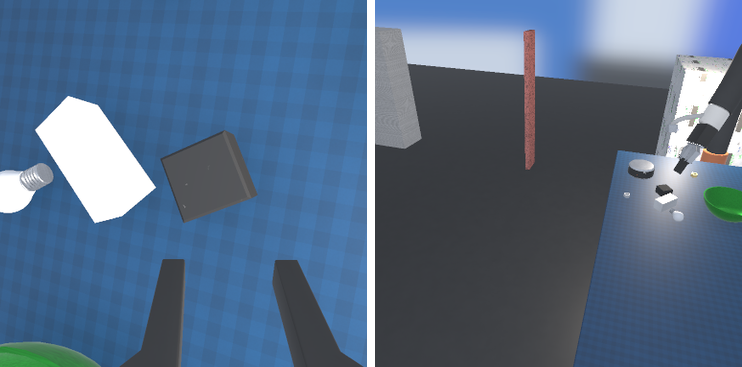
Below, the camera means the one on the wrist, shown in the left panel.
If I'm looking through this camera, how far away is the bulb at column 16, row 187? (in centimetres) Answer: 20.3 centimetres
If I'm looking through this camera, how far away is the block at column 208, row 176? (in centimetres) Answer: 15.8 centimetres
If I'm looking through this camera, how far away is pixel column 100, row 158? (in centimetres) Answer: 17.5 centimetres
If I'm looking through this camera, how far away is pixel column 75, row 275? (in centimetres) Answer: 21.6 centimetres
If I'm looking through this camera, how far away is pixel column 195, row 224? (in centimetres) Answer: 18.6 centimetres
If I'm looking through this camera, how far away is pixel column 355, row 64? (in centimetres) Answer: 15.4 centimetres
